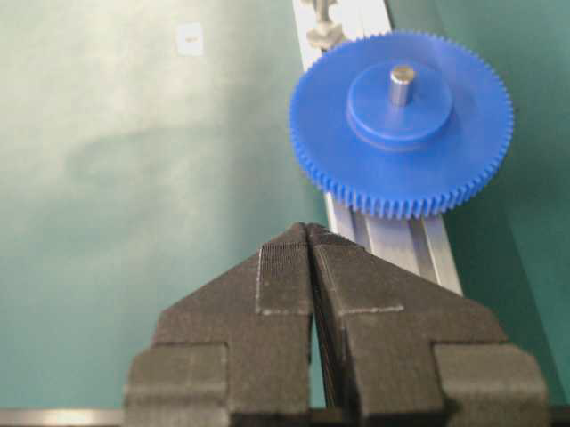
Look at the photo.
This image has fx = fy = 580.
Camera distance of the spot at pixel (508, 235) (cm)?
32.8

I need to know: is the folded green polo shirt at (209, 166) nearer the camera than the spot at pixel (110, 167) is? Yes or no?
folded green polo shirt not found

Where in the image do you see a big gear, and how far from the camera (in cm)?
(403, 124), 29.7 cm

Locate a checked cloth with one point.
can't see any checked cloth

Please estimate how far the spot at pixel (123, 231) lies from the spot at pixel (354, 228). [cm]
14.0

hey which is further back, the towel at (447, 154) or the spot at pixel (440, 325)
not in view

